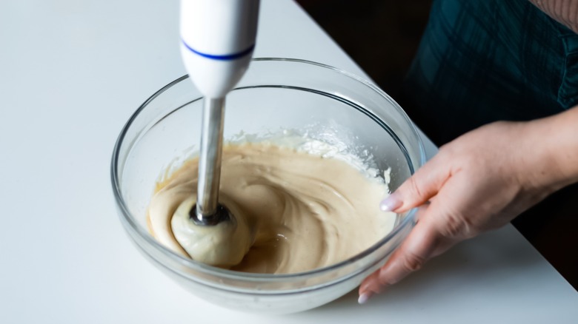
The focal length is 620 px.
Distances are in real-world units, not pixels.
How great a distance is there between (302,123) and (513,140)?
32 centimetres

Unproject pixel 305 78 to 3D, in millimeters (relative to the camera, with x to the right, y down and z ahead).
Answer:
(24, -122, 909)

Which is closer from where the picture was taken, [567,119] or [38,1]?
[567,119]

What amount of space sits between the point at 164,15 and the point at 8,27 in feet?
0.85

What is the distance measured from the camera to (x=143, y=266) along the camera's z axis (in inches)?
30.3

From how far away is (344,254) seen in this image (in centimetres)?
76

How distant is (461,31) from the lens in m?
1.14

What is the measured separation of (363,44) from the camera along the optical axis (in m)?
2.16

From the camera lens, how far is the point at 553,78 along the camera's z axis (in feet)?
3.34

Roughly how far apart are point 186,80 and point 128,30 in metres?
0.29

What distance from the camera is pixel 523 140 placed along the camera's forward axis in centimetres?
71

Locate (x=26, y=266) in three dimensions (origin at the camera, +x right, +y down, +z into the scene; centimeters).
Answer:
(-31, 13, 74)

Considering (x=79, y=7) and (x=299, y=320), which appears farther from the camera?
(x=79, y=7)

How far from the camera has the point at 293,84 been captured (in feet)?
3.01

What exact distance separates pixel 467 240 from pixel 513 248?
60 millimetres

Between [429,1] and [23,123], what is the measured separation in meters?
1.81

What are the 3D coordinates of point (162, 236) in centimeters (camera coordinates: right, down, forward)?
(-15, 9, 73)

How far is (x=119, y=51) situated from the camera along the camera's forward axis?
103cm

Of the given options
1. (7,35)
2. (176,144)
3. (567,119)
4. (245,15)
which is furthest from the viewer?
(7,35)

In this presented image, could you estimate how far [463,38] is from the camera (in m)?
1.15

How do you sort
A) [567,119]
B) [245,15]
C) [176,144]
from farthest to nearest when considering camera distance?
[176,144] > [567,119] > [245,15]

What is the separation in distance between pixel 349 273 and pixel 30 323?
36 centimetres
